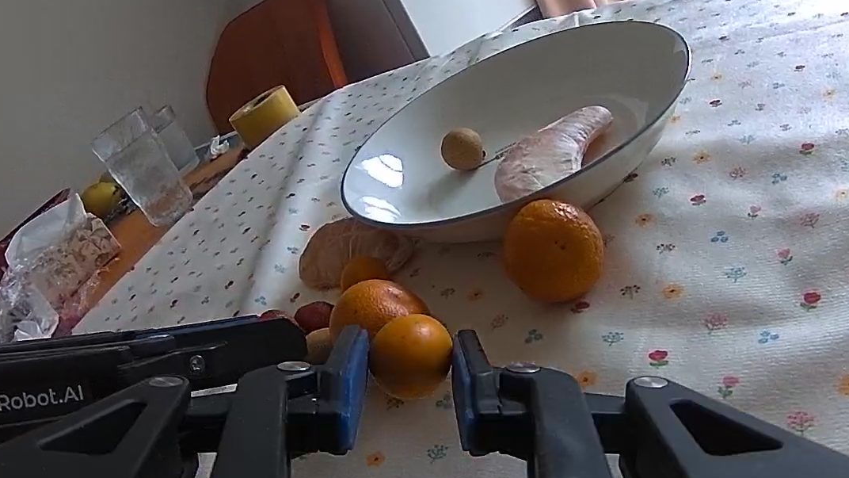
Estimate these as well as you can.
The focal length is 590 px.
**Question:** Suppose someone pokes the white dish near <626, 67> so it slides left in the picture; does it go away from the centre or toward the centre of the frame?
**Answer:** toward the centre

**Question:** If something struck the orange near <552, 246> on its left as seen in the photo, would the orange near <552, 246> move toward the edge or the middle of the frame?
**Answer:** the edge

